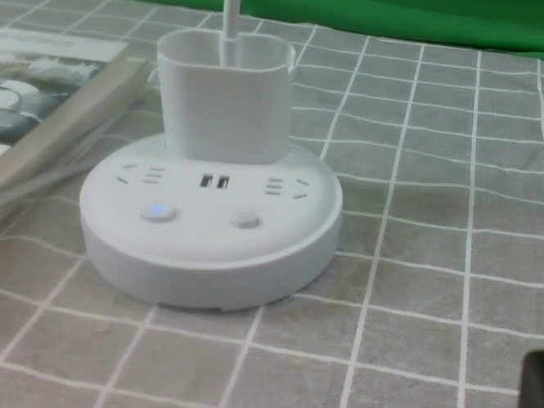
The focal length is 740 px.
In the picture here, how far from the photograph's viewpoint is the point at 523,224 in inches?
16.53

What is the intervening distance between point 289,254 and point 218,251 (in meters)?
0.034

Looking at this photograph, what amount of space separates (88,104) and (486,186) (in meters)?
0.248

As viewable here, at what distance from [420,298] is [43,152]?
222 millimetres

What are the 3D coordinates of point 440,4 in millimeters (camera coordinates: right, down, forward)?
(147, -175, 641)

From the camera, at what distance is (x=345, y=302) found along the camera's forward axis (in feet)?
1.190

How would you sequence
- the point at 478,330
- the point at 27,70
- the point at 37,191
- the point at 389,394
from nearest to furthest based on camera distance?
1. the point at 389,394
2. the point at 478,330
3. the point at 37,191
4. the point at 27,70

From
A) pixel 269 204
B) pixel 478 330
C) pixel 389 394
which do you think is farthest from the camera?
pixel 269 204

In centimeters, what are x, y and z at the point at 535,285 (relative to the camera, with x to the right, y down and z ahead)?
(13.7, 4.3, 37.5)

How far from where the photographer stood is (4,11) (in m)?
0.652

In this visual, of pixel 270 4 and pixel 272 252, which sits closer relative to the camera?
pixel 272 252

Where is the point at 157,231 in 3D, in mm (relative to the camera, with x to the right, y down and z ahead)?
(-54, 13, 357)

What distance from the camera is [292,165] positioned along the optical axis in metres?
0.410

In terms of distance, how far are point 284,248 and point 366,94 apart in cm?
23.7

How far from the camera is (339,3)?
665 mm

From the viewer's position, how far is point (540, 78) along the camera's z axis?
1.937 ft

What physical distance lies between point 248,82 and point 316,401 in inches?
6.46

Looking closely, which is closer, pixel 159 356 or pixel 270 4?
pixel 159 356

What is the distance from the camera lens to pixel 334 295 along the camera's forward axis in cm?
36.7

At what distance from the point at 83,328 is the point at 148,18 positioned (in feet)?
1.242

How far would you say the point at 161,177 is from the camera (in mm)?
396

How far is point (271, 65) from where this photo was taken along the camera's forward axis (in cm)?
40.2

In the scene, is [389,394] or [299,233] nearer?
[389,394]
